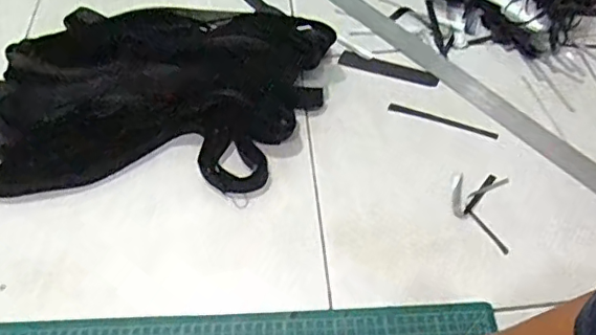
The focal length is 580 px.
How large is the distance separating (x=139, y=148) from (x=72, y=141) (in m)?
0.080

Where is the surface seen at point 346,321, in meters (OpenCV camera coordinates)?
(0.047, 0.151, 0.574)

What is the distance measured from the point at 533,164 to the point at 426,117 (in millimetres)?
141

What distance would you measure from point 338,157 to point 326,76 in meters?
0.129

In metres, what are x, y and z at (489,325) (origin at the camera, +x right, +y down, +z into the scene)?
(0.188, 0.154, 0.569)

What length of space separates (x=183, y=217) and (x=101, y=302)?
12.2 cm

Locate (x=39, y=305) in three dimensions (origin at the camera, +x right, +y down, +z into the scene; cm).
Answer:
(-26.9, 14.3, 62.2)

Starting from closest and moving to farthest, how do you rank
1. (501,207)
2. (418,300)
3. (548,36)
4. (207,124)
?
(418,300)
(501,207)
(207,124)
(548,36)

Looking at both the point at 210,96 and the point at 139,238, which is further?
the point at 210,96

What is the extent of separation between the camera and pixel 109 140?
71.5 cm

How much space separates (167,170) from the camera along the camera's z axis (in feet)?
2.269

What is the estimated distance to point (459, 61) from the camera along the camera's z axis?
2.602 ft

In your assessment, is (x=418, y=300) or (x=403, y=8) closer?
(x=418, y=300)

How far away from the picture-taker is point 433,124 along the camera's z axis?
733 mm

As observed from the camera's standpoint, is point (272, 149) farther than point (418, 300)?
Yes

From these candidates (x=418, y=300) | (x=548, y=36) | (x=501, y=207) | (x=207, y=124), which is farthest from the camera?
(x=548, y=36)

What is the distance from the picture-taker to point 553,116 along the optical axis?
0.727 metres

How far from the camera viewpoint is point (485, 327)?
1.862 feet

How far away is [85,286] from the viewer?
633mm

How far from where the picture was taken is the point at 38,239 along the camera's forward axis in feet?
2.167

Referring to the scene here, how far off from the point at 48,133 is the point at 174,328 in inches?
11.84

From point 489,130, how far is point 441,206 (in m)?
0.139

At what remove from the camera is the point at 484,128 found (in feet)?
2.369
